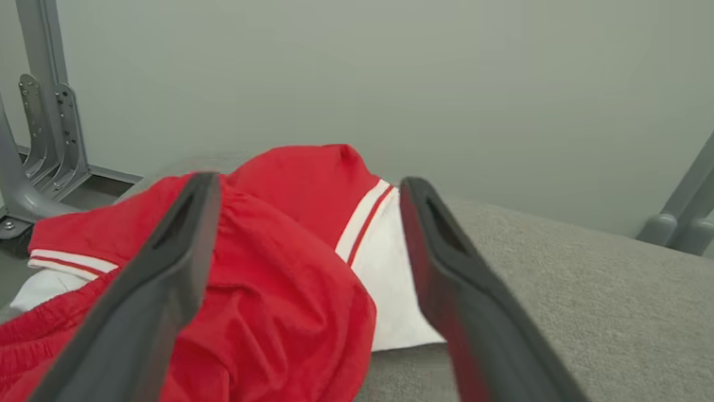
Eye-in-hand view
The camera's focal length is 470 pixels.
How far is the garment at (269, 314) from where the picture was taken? 8.2in
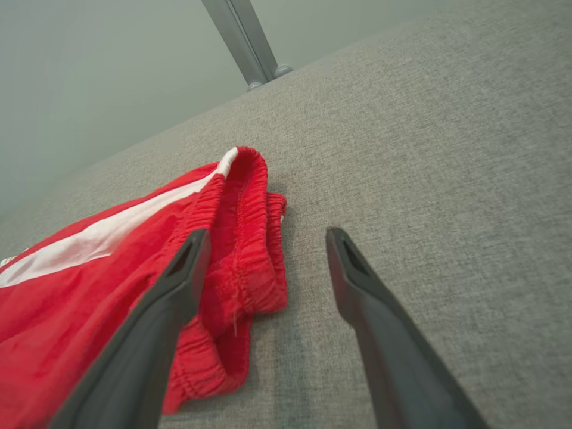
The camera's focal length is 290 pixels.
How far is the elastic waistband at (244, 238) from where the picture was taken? 5.6in
